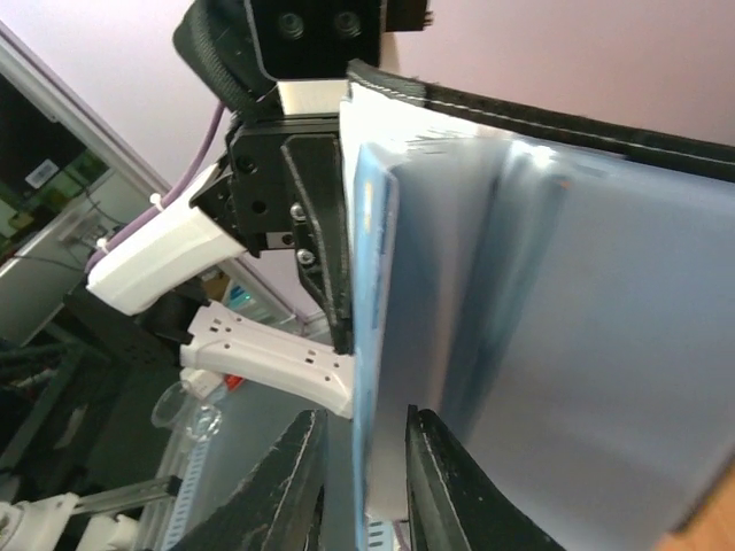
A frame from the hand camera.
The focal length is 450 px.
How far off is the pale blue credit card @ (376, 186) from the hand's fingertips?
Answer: 0.051 m
